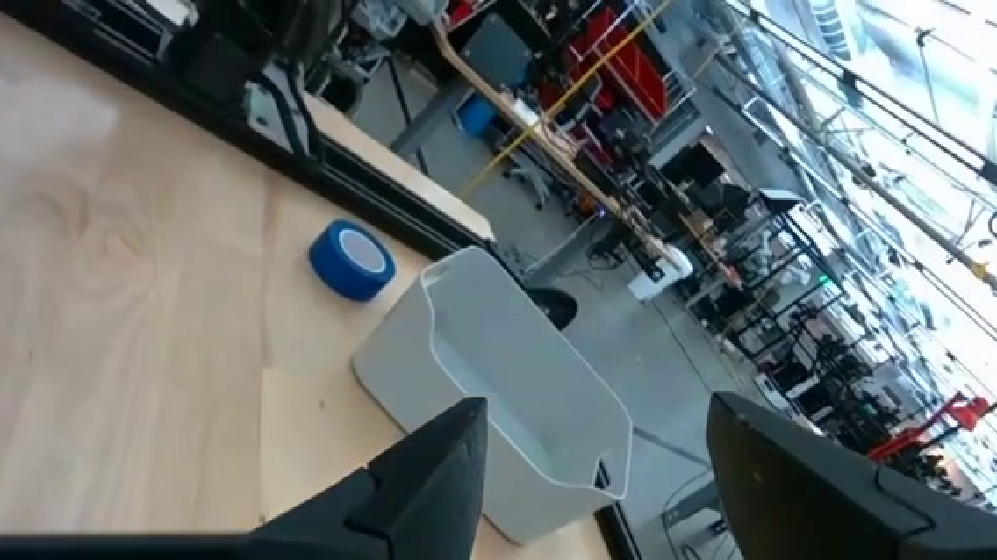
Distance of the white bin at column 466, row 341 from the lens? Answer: The white bin at column 466, row 341 sits 0.479 meters from the camera.
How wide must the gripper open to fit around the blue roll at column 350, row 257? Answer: The blue roll at column 350, row 257 is approximately 0.059 meters in width.
